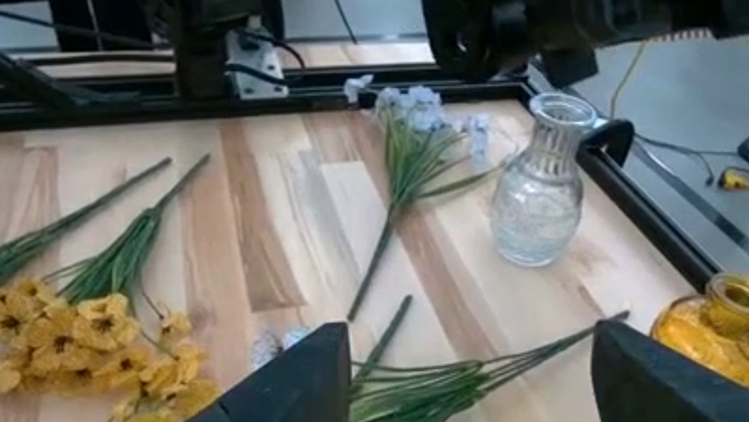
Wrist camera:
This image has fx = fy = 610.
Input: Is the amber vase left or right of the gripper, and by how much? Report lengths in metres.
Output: Right: 0.154 metres.
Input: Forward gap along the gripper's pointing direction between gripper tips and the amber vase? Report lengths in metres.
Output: 0.205 metres.
